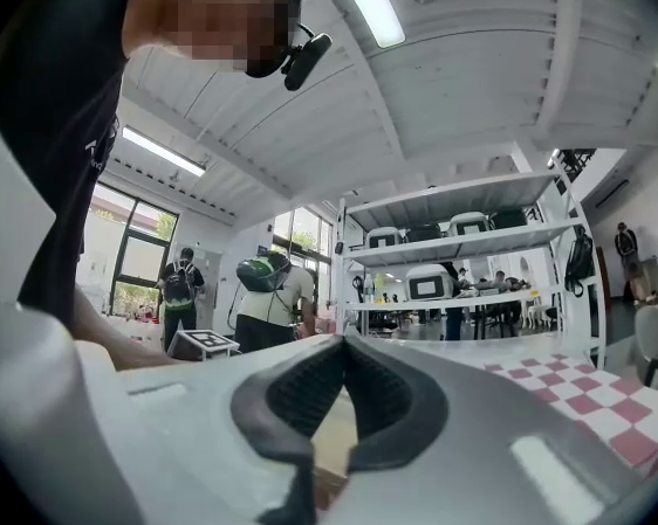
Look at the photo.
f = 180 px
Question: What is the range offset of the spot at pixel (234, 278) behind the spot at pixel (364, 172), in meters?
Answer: Close to 1.65 m.

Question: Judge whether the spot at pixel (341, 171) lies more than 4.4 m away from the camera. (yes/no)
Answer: No.

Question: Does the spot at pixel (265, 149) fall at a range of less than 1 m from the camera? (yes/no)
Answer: No.

